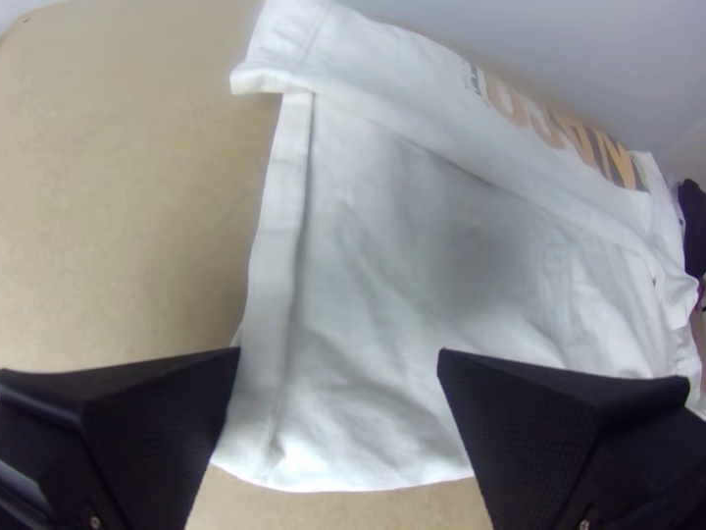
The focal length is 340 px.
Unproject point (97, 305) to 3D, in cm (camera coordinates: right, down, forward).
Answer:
(-10.3, 1.6, 10.8)

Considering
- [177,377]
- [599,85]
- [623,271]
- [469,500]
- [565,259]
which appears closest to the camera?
[177,377]

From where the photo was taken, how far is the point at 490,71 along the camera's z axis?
33.0cm

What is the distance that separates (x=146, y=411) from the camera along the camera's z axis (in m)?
0.05

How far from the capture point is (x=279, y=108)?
7.19 inches

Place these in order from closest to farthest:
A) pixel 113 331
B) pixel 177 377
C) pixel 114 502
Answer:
pixel 114 502
pixel 177 377
pixel 113 331

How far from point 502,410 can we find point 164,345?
0.12 m

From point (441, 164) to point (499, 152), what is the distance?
0.07 m

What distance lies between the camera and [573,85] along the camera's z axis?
0.51m

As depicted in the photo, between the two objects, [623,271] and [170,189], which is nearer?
[170,189]

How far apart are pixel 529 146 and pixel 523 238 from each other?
10.8 centimetres

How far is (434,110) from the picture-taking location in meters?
0.22

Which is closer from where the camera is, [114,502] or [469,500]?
[114,502]

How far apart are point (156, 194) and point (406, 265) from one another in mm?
125

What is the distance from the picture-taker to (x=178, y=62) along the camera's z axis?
6.72 inches

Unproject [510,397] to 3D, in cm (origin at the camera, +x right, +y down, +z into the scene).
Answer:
(3.6, 3.0, 6.8)

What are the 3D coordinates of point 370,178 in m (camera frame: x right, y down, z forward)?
(0.009, -0.046, 0.174)

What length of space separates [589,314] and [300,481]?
226 mm

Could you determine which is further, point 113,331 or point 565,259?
point 565,259

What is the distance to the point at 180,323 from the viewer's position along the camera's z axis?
0.395ft

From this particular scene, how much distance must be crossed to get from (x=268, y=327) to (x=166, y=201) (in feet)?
0.25

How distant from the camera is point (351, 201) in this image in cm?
16.5

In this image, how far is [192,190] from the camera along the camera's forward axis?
14.3cm
